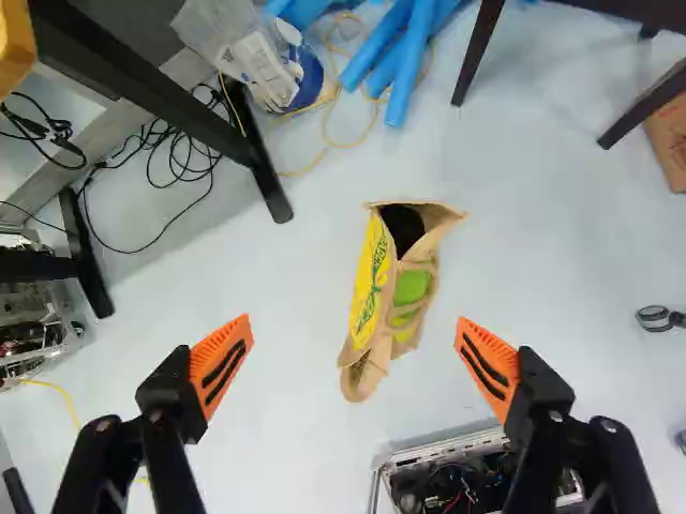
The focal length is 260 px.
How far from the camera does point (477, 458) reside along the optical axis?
2.319 feet

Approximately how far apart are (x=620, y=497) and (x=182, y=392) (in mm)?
165

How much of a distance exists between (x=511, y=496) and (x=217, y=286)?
1053mm

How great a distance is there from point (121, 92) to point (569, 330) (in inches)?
46.88

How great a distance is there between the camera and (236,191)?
94.6 cm

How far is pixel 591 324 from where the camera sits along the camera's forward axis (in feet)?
2.40

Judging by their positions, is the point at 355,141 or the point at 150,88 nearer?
the point at 150,88

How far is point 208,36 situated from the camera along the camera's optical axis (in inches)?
25.45

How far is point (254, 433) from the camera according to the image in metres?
0.95

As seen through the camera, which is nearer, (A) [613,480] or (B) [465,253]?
(A) [613,480]

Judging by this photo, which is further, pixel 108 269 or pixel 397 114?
pixel 108 269

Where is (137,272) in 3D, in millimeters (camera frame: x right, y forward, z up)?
(-881, 1037, -17)

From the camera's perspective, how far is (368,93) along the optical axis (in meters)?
0.83

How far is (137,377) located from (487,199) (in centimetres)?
148.5

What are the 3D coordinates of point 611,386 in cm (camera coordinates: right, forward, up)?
(75.9, 72.2, -34.5)

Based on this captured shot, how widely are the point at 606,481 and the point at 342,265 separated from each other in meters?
0.81

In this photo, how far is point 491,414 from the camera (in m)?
0.79

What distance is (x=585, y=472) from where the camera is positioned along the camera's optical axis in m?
0.10

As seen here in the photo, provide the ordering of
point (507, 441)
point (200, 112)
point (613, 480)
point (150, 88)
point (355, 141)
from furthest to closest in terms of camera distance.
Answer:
1. point (355, 141)
2. point (507, 441)
3. point (200, 112)
4. point (150, 88)
5. point (613, 480)

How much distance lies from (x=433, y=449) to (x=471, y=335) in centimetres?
79.0

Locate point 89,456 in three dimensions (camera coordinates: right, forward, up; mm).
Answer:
(-94, 87, -68)

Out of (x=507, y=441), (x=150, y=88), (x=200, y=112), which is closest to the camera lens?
(x=150, y=88)

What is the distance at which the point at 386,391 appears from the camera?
2.792 ft
